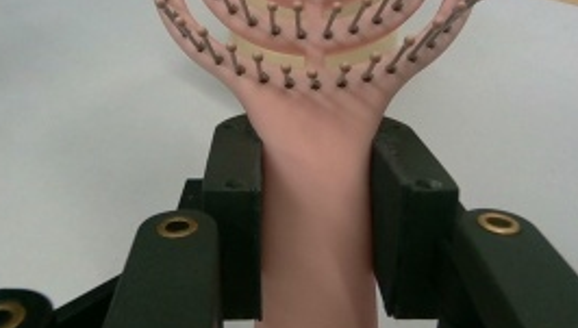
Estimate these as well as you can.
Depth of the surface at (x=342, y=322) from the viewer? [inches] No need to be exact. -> About 3 inches
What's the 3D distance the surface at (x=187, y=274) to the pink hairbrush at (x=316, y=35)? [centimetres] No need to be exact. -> About 5 centimetres
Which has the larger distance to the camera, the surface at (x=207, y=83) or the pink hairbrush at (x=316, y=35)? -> The surface at (x=207, y=83)
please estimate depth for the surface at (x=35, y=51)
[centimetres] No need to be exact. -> About 34 centimetres
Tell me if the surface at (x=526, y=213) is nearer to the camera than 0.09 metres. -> Nope
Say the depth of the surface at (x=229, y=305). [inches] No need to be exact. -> About 3 inches
